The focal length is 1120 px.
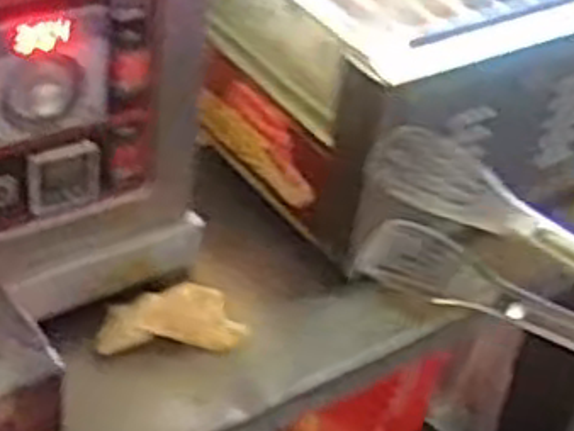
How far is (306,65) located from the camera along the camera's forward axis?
0.932 metres

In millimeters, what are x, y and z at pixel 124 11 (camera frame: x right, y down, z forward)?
(-108, -136, 760)

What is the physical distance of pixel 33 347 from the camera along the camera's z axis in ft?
1.819

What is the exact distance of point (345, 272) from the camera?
984 millimetres

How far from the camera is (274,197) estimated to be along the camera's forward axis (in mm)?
1024

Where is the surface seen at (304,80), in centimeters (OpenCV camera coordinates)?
(1.5, -11.1, 94.1)

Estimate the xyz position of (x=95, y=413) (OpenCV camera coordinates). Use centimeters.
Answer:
(-14.6, 15.1, 84.2)

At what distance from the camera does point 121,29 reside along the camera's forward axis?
768 mm

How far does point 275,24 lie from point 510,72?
0.197m

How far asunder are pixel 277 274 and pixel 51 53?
328 mm

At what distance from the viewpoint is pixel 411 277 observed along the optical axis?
626mm

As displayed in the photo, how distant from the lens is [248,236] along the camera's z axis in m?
1.002

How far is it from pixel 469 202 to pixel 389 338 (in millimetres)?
387

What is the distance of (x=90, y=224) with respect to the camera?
852 mm

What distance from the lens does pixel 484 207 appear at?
1.811ft

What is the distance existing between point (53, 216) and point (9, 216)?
0.113 ft

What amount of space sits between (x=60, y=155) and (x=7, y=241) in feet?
0.248

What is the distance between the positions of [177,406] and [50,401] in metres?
0.308
